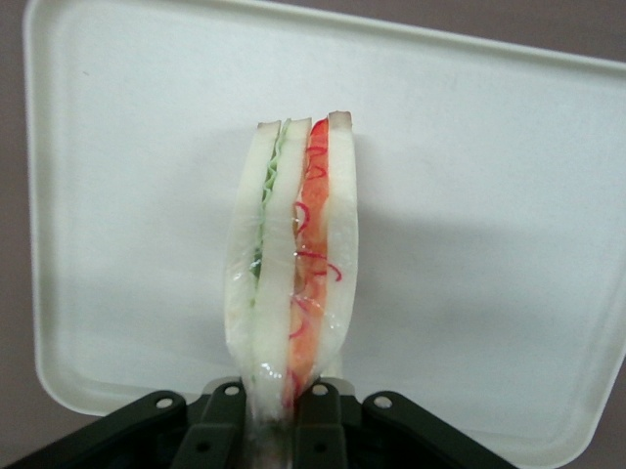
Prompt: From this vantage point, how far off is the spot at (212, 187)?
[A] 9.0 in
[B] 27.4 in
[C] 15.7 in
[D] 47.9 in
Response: [A] 9.0 in

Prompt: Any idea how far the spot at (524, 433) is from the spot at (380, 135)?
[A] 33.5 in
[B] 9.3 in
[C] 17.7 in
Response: [B] 9.3 in

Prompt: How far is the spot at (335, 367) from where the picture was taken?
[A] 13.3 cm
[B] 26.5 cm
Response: [A] 13.3 cm

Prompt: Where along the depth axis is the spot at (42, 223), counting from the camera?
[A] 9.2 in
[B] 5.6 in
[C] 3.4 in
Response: [A] 9.2 in

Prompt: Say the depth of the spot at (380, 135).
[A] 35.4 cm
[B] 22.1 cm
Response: [B] 22.1 cm

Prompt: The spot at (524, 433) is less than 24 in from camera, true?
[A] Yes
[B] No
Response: [A] Yes

